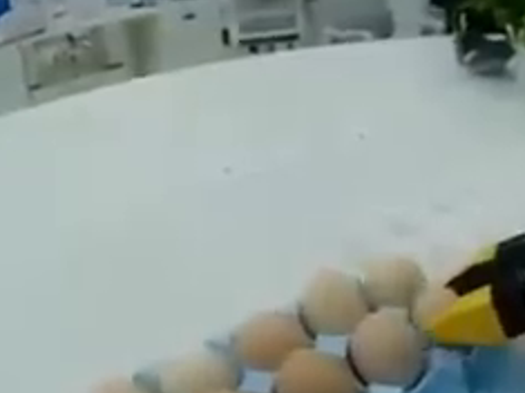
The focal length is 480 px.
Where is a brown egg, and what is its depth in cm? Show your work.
Location: (318, 389)
Opposite edges: (275, 390), (363, 390)
Size in pixels = 363 − 275 = 88 px
Actual size ≈ 4.5 cm
Depth = focal length × actual size / size in pixels = 480 × 4.5 / 88 = 24.5 cm
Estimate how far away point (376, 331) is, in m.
0.259
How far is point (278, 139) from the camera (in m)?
0.640
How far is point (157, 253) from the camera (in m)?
0.412
